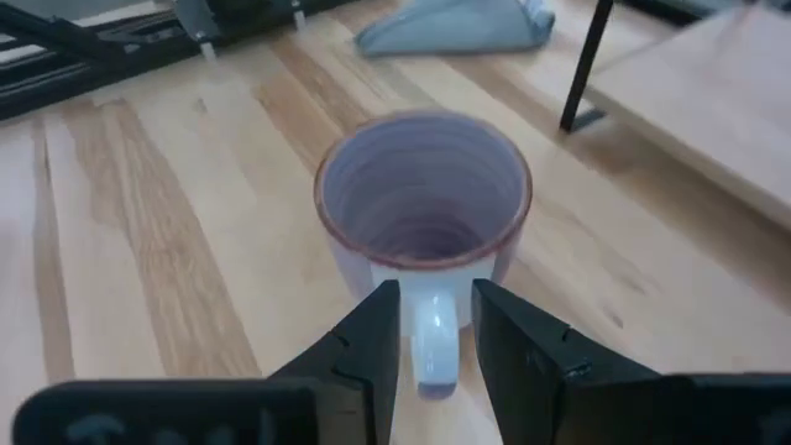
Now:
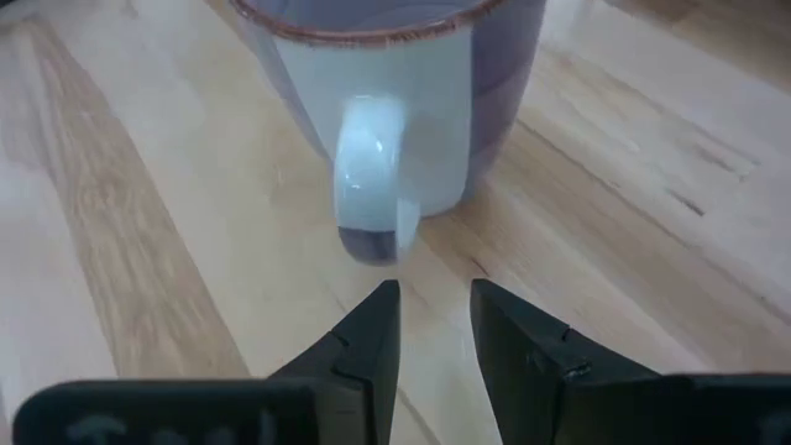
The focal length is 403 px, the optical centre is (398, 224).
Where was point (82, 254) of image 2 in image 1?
[149, 305]
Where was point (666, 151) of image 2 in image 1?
[601, 275]
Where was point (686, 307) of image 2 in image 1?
hidden
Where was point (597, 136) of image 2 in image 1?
[553, 258]
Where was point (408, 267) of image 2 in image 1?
[406, 344]
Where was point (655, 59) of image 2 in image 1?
[600, 204]
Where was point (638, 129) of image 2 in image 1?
[583, 256]
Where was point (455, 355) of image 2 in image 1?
[436, 415]
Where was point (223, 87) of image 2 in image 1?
[272, 182]
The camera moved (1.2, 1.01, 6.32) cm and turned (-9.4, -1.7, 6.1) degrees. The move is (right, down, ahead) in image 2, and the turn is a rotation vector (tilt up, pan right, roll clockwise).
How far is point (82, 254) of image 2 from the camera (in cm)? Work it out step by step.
Match in image 1: (149, 305)
Lens distortion: small
With the camera's turn undone = (149, 305) rotated by (9.4, 1.7, -6.1) degrees = (177, 261)
Shift in x = 177 − 82 = 95 px
Pixels from centre = 177 − 398 = -221 px
Depth = (focal length × move right − pixels from centre × move ahead) / shift = (403 × 1.2 − (-221) × 6.32) / 95 = (483.6 − (-1396.72)) / 95 = 1880.32 / 95 = 19.8 cm
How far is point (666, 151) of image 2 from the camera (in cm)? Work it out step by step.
Match in image 1: (601, 275)
Lens distortion: small
With the camera's turn undone = (601, 275) rotated by (9.4, 1.7, -6.1) degrees = (616, 186)
Shift in x = 616 − 666 = -50 px
Pixels from centre = 616 − 398 = 218 px
Depth = (focal length × move right − pixels from centre × move ahead) / shift = (403 × 1.2 − 218 × 6.32) / (-50) = (483.6 − 1377.76) / (-50) = -894.16 / (-50) = 17.9 cm
